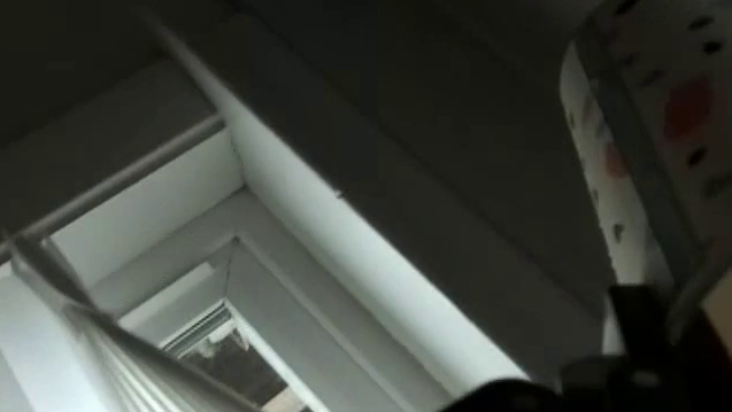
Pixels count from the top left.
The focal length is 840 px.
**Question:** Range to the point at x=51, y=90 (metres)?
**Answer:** I'd say 0.558 m.

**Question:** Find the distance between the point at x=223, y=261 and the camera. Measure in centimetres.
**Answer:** I'd say 57.0 cm.

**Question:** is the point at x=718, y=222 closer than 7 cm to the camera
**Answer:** No

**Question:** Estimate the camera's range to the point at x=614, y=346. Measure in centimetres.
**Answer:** Looks like 14.2 cm.

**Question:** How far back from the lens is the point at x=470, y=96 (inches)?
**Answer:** Looks like 21.2 in.

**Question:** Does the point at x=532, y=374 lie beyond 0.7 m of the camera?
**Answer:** No

